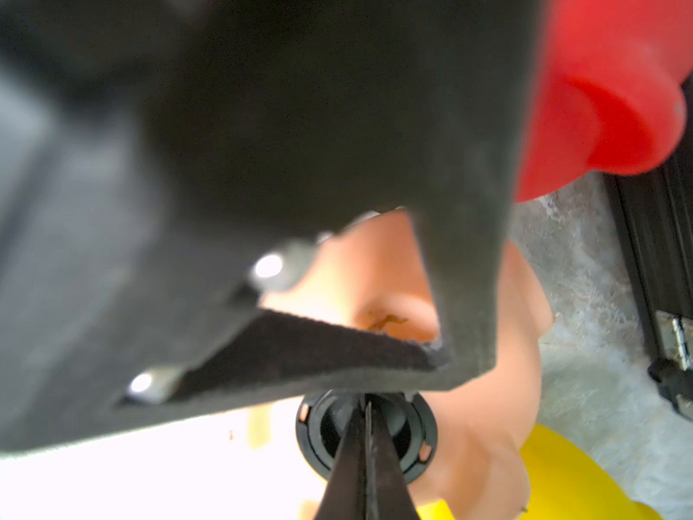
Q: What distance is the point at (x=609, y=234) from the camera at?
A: 17.9 centimetres
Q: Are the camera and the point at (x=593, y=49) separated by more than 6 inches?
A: no
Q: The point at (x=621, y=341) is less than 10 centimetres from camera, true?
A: no
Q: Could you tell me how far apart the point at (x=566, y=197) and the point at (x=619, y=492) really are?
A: 14.4 centimetres
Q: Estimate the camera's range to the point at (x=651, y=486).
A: 21.0 centimetres
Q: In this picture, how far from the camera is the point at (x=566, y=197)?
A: 17.5 centimetres
